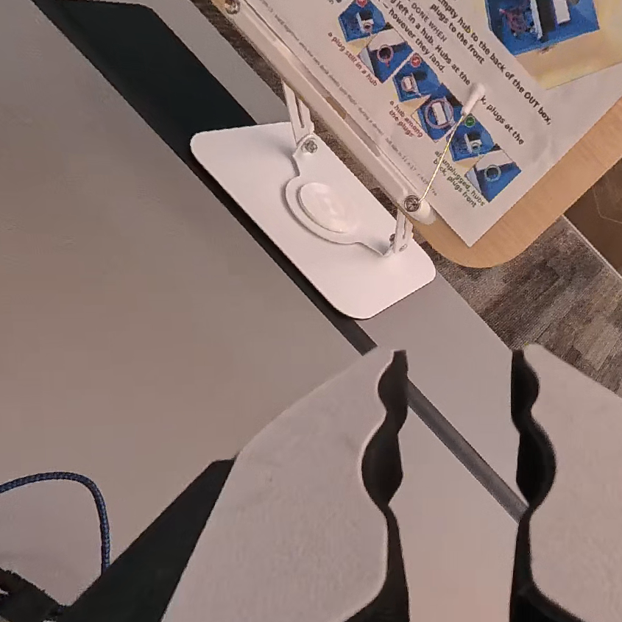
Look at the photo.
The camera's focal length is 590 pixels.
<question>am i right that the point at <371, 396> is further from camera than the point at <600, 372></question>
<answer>No</answer>
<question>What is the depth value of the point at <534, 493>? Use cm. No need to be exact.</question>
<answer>9 centimetres</answer>
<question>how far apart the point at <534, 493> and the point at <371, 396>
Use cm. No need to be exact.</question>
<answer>3 centimetres</answer>
